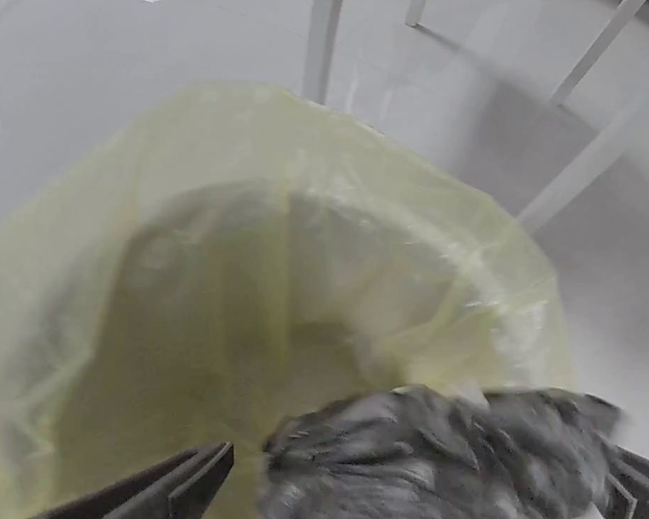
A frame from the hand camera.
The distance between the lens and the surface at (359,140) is 6.2 in.
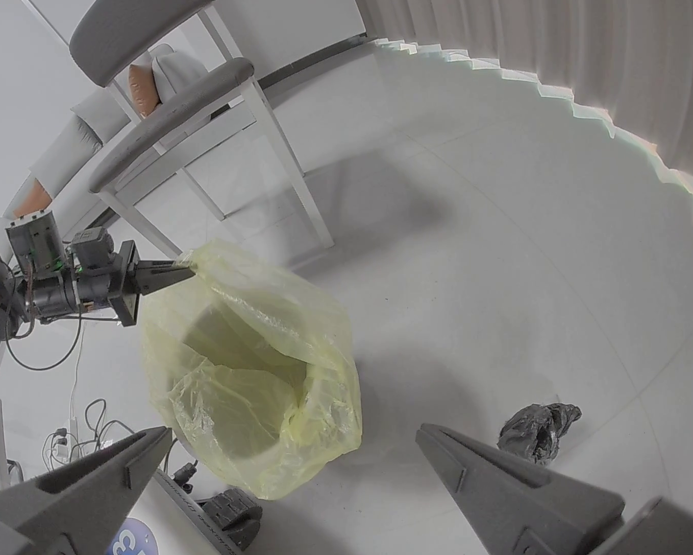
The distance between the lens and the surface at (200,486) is 15.5 in.
